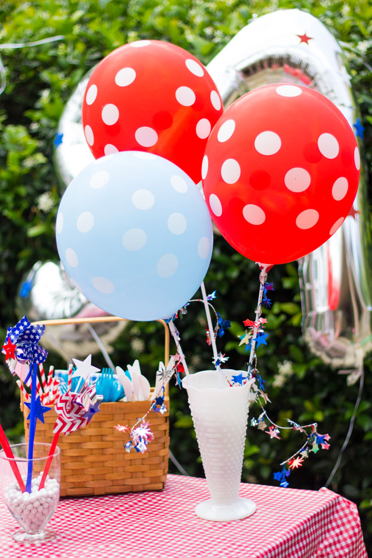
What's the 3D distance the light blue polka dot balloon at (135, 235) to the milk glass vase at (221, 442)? Just about 40 cm.
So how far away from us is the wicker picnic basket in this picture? Approximately 173 cm.
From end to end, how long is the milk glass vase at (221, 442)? It comes to about 25 cm.
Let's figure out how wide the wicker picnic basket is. The wicker picnic basket: about 25 cm.
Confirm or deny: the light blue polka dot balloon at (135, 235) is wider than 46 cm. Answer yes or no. no
